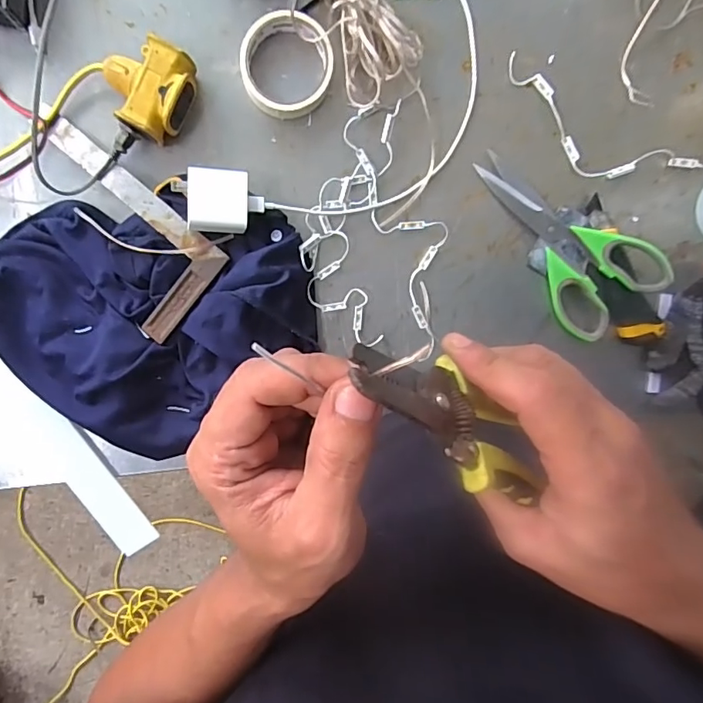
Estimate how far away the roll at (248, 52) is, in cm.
49.4
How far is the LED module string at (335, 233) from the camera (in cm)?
52.2
